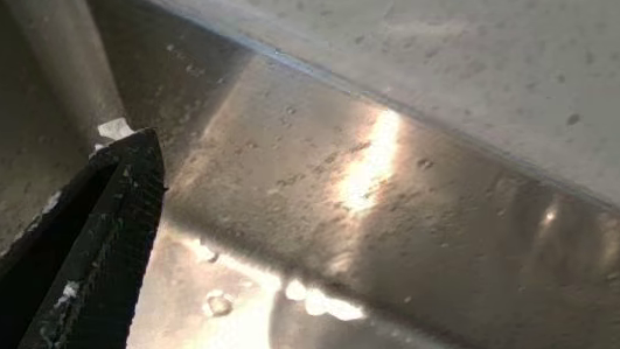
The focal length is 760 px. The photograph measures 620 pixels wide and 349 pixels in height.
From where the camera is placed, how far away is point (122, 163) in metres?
0.109

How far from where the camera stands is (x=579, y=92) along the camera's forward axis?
0.723ft

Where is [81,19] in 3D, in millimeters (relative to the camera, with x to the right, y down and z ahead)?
(-73, -50, 255)

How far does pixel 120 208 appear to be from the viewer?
10.2 cm

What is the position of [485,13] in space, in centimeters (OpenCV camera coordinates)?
(5.4, -4.9, 22.6)

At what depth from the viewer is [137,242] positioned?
107mm

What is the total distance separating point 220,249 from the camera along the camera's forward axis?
0.424m

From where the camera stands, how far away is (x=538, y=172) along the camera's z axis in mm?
217

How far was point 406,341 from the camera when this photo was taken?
0.418 m

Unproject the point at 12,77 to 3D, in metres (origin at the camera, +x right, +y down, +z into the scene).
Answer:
(-0.098, -0.032, 0.264)

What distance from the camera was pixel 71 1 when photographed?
246 millimetres

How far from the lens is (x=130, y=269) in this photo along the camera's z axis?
0.105 meters
